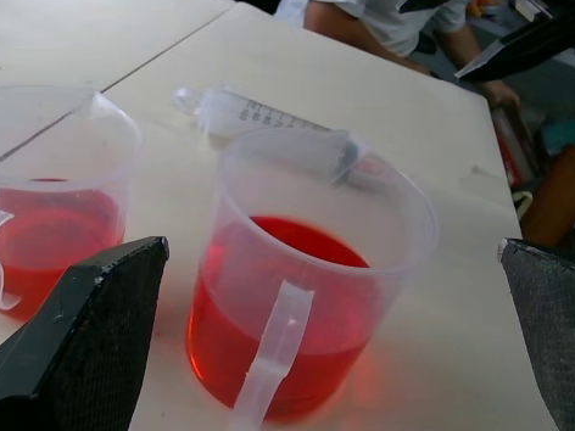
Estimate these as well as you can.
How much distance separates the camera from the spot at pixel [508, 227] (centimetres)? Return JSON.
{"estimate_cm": 41.4}
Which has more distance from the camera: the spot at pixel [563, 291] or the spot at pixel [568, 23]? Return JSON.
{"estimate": "spot at pixel [568, 23]"}
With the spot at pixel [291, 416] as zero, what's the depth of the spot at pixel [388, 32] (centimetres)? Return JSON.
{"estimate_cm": 70.0}
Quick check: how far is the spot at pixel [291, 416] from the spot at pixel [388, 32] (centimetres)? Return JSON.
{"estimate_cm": 84.8}
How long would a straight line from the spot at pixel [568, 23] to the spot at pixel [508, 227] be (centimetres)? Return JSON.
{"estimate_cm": 20.2}
